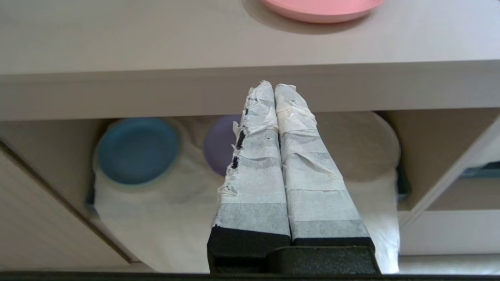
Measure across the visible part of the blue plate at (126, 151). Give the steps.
True span ≈ 19.5 cm
Endpoints: (96, 151), (178, 151)
Apparent span = 178 - 96 = 82 px
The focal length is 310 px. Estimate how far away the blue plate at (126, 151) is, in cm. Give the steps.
Depth = focal length * true span / apparent span = 310 * 19.5 / 82 = 73.7 cm
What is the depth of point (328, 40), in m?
0.395
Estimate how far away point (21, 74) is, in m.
0.366
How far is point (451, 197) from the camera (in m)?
0.756
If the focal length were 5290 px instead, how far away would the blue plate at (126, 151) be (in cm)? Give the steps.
Depth = focal length * true span / apparent span = 5290 * 19.5 / 82 = 1258.0 cm
